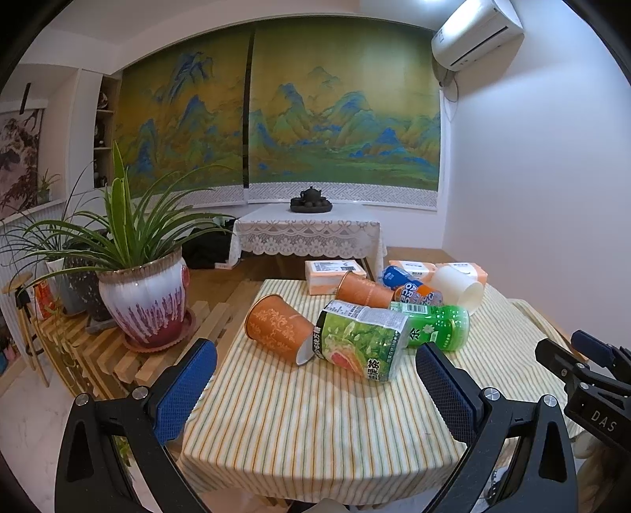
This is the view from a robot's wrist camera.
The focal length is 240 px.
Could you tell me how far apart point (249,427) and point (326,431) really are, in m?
My estimate is 0.078 m.
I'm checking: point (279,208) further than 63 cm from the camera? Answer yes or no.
yes
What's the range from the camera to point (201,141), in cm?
Somewhere near 159.1 cm.
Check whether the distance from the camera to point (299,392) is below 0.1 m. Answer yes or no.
no
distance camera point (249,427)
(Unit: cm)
Maybe 20.0 cm.
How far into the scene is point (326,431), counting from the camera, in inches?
Roughly 7.9 in from the viewpoint.
